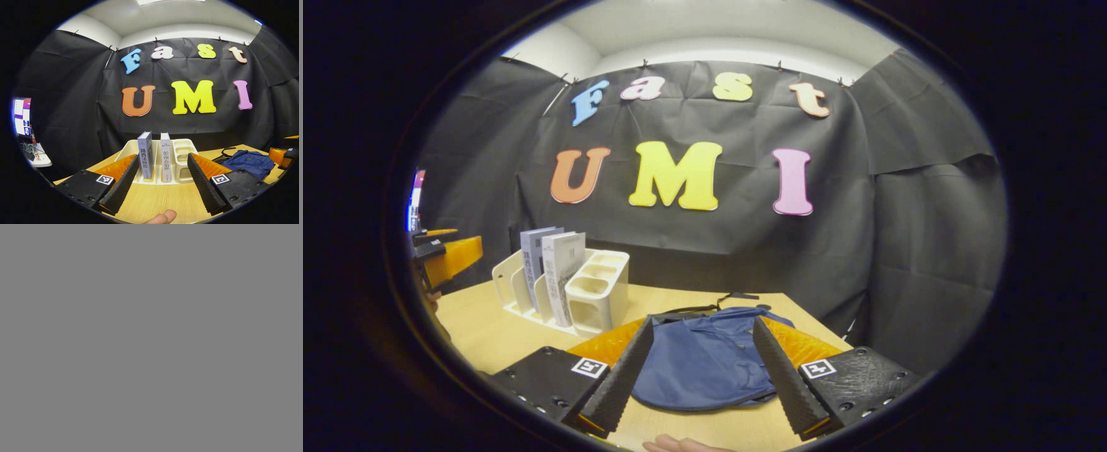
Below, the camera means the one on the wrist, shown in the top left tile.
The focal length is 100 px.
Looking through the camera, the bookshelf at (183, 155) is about thirty-five centimetres away.
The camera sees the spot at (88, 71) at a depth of seventy-four centimetres.
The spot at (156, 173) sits forty-one centimetres from the camera.
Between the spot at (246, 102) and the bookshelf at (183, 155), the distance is seventy centimetres.
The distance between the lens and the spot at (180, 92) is seventy-two centimetres.
